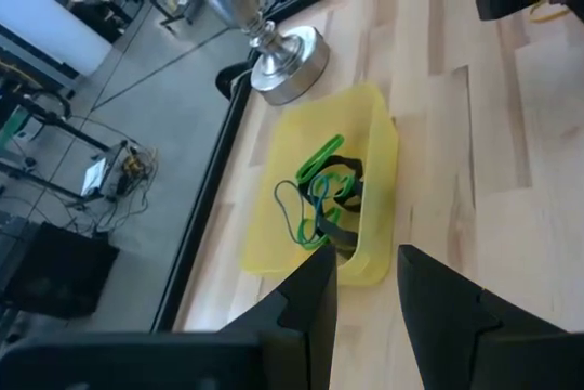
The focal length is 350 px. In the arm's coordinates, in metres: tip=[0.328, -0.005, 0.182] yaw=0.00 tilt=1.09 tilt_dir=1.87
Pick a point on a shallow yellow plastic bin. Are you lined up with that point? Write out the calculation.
Shallow yellow plastic bin: at (348, 114)
Where the gripper would land if lowered vertically: (482, 370)
Error right in the picture ≈ -0.069 m
Error up in the picture ≈ 0.253 m
Picture right, in the arm's axes = (cos(yaw), sin(yaw)) = (cos(0.00), sin(0.00)) = (1.000, 0.000)
Picture up, in the arm's axes = (-sin(yaw), cos(yaw)) = (0.000, 1.000)
Move = error right * picture right + error up * picture up = -0.069 * (1.000, 0.000) + 0.253 * (0.000, 1.000) = (-0.069, 0.253) m
Goal = tip + move = (0.328, -0.005) + (-0.069, 0.253) = (0.259, 0.248) m
Distance to move = sqrt((-0.069)^2 + 0.253^2) = 0.262 m
Lined up (within 0.02 m)? 0.262 >= 0.02, so no
